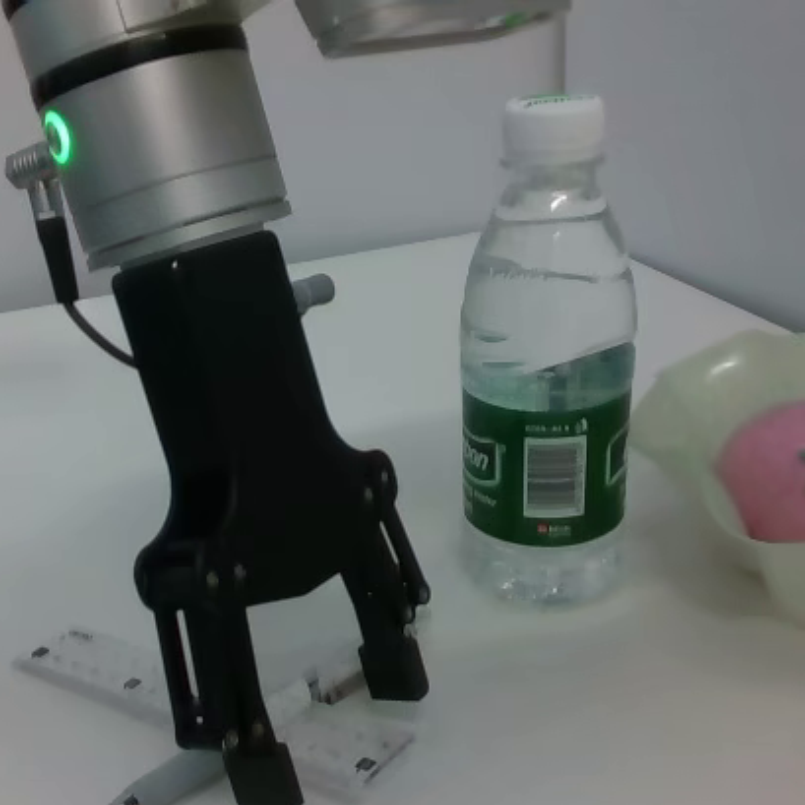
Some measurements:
How far away does the bottle at x=550, y=294 sit from the point where this was shot in millimeters? Answer in a sentence.
Relative to the camera, the bottle at x=550, y=294 sits at a depth of 388 mm.
Give your best guess for how wide the bottle at x=550, y=294 is. Report lengths in millimeters. Answer in a sentence.
Width-wise, the bottle at x=550, y=294 comes in at 57 mm.
Give me the longest visible dimension of the bottle at x=550, y=294. Report lengths in millimeters. Answer in a sentence.
The longest measurement of the bottle at x=550, y=294 is around 176 mm.
